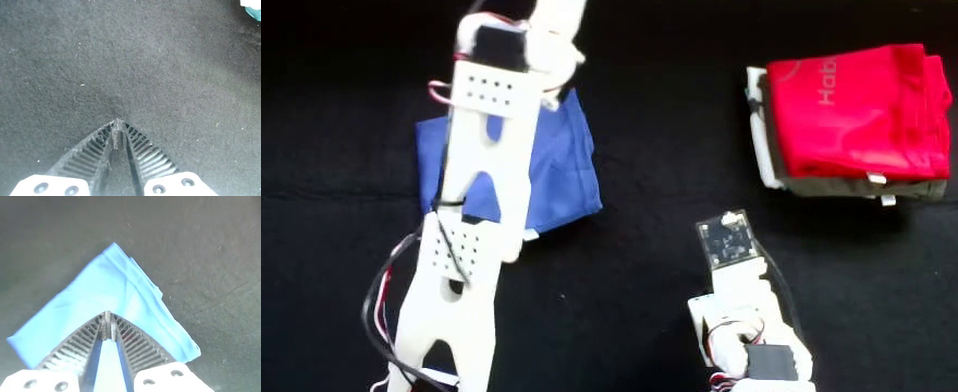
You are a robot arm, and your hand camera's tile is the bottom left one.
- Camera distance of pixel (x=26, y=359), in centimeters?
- The depth is 23.4 centimeters.
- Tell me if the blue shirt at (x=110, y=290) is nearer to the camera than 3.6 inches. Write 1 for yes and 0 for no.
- 0
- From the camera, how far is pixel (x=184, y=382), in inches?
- Roughly 2.8 inches from the viewpoint.
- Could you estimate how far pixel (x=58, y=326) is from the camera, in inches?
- Approximately 9.0 inches.
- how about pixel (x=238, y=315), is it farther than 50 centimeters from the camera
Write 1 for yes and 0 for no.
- 0
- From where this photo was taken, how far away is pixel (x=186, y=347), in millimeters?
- The camera is 199 millimeters from pixel (x=186, y=347).
